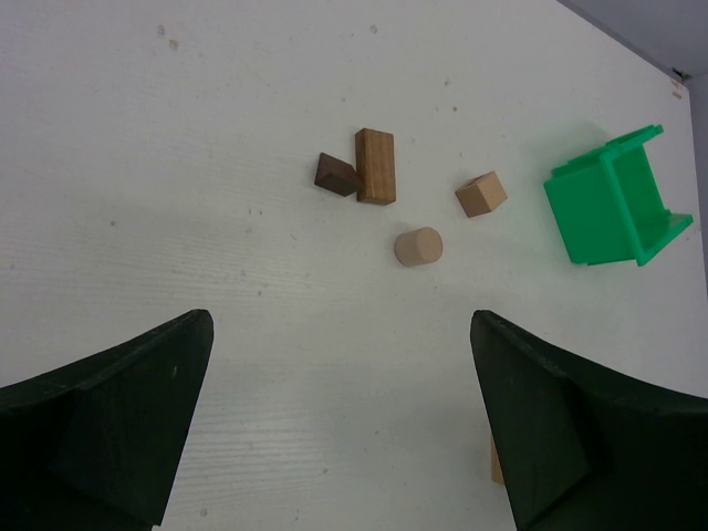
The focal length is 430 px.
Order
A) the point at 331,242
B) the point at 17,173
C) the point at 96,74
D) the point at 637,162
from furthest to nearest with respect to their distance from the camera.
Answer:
1. the point at 637,162
2. the point at 331,242
3. the point at 96,74
4. the point at 17,173

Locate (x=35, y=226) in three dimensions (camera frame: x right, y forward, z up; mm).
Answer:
(-183, 240, 24)

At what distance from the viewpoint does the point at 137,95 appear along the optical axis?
0.28 m

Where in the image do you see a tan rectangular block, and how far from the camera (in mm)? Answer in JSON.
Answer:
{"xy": [375, 166], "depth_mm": 350}

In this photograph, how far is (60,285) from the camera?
242 mm

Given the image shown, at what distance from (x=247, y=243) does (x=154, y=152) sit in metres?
0.08

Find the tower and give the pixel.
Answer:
(496, 459)

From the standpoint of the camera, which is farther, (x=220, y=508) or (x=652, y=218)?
(x=652, y=218)

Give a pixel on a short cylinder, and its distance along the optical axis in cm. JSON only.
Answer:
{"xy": [418, 246], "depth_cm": 34.6}

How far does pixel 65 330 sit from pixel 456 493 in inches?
13.04

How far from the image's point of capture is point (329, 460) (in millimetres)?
315

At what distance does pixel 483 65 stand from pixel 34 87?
402 mm

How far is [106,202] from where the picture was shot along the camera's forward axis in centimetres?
26.0

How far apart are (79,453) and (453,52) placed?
46.2 centimetres

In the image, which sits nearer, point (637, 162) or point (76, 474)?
point (76, 474)

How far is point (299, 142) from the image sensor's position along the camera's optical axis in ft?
1.09

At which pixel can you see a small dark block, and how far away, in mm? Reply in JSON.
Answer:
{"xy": [335, 174], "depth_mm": 324}

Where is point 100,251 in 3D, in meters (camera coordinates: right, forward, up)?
(-0.156, 0.255, 0.010)

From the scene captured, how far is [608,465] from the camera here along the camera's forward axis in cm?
6.5

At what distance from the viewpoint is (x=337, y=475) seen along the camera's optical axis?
318 millimetres

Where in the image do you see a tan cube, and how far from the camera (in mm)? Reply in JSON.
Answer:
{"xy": [481, 194], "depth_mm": 390}

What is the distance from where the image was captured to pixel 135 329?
10.22 inches
